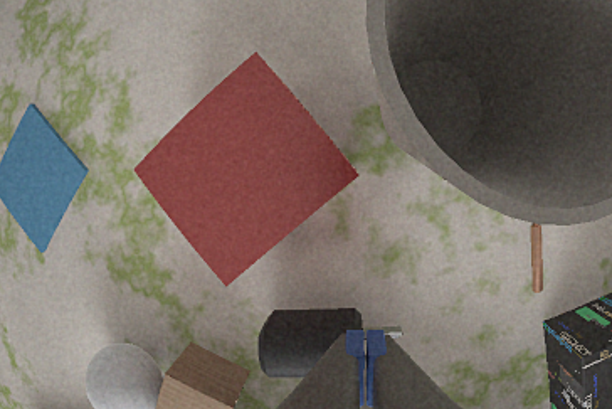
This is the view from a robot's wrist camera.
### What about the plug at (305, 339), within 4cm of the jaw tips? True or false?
true

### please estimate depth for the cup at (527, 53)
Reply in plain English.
11.6cm.

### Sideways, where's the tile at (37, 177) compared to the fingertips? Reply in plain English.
17.8cm to the left, more or less.

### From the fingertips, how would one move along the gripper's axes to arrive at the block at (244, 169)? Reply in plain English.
You'd move 3.8cm to the left, 6.8cm up and 1.1cm back.

